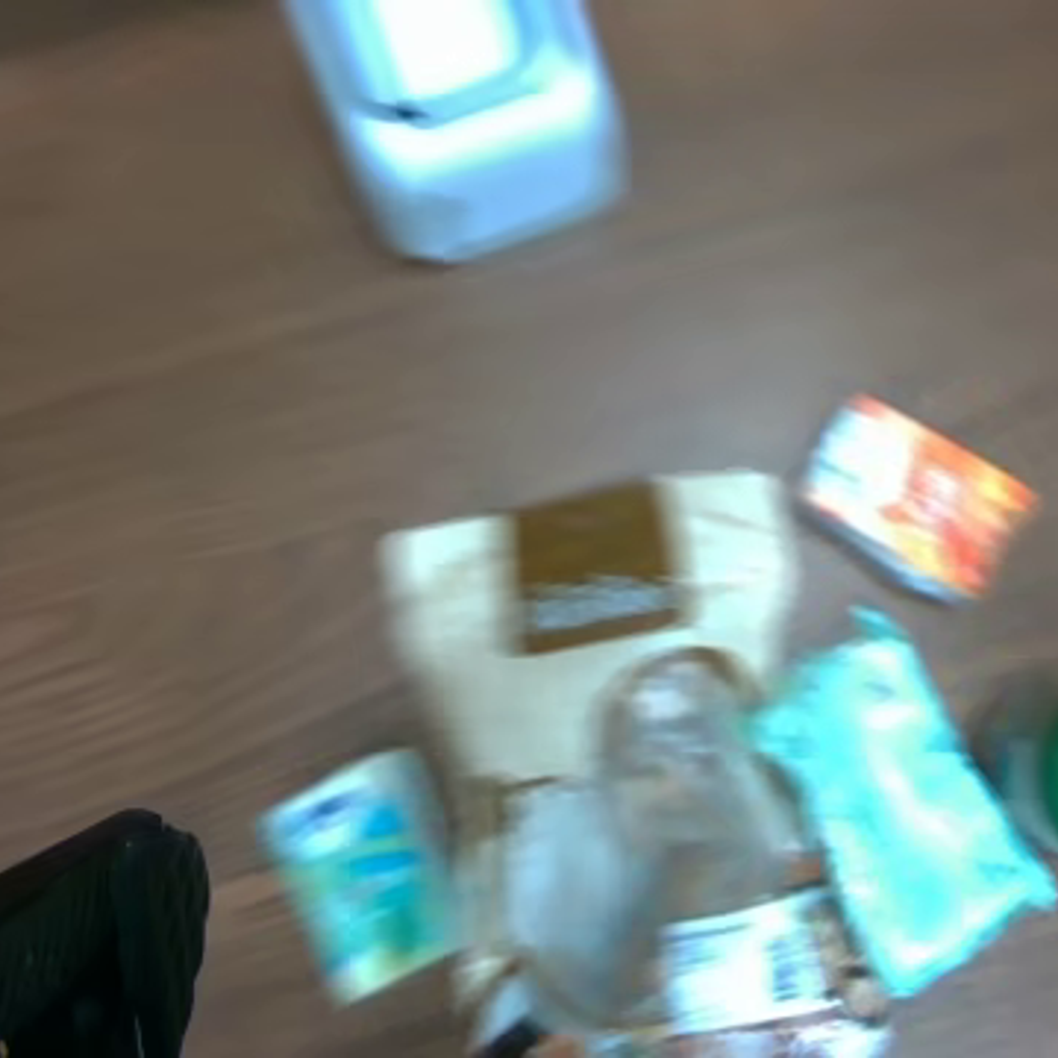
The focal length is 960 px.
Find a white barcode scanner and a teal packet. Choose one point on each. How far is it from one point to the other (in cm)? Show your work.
White barcode scanner: at (465, 86), depth ≈ 34.9 cm
Teal packet: at (936, 868), depth ≈ 34.7 cm
Difference across the image ≈ 33.4 cm
Depth difference = 34.9 - 34.7 = 0.2 cm
Straight-line distance = √(difference across the image² + depth difference²) = √(33.4² + 0.2²) = 33.4 cm
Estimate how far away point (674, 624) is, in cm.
35.6
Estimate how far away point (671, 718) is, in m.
0.35
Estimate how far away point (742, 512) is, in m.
0.38
